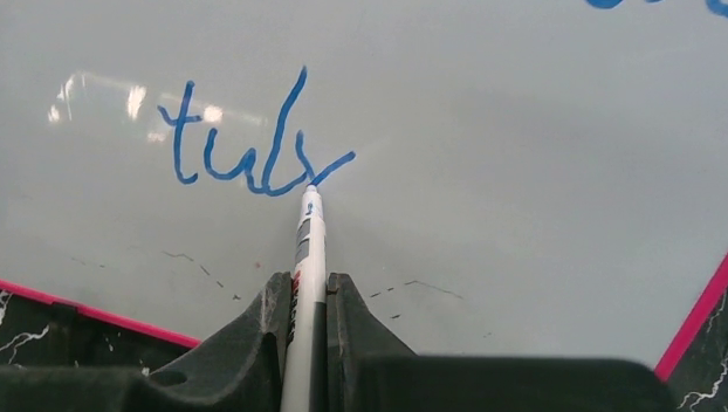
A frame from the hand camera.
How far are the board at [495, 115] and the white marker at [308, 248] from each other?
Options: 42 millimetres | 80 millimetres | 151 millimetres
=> 80 millimetres
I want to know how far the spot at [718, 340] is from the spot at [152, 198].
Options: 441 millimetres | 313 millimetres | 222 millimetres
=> 313 millimetres
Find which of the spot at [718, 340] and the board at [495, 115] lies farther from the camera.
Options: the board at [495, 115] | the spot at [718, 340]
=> the spot at [718, 340]
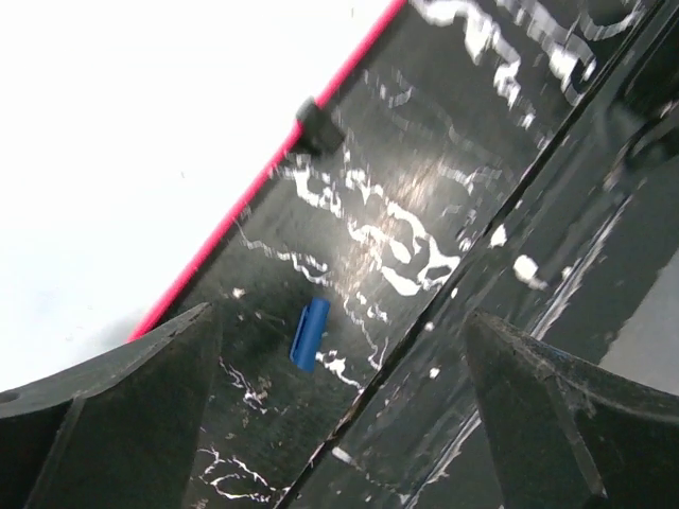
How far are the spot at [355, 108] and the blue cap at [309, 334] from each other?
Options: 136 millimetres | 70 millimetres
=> 136 millimetres
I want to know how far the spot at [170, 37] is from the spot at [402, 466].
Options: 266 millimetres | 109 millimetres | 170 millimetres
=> 266 millimetres
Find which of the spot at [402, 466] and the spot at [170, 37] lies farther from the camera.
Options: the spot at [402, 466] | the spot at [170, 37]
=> the spot at [402, 466]
